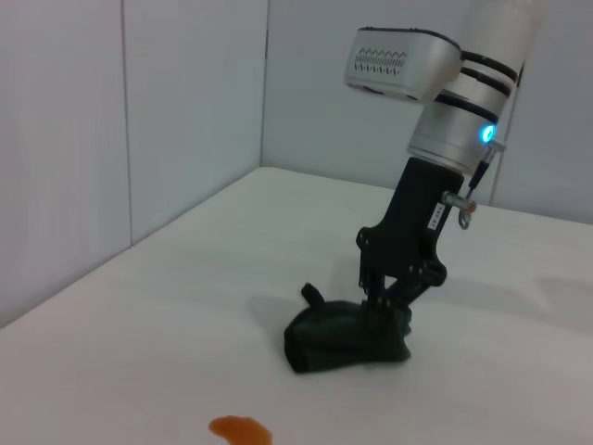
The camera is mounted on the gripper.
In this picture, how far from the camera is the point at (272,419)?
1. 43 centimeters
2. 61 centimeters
1
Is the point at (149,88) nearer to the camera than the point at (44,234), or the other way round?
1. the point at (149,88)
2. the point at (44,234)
2
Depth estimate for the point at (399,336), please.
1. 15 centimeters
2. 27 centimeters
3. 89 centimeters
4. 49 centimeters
4
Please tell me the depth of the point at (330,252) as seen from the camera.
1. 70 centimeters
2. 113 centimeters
1
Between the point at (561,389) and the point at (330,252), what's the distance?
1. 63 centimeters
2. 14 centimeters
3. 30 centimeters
3
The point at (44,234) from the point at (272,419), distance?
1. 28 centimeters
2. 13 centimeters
1
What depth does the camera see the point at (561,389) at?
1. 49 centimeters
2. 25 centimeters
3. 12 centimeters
1
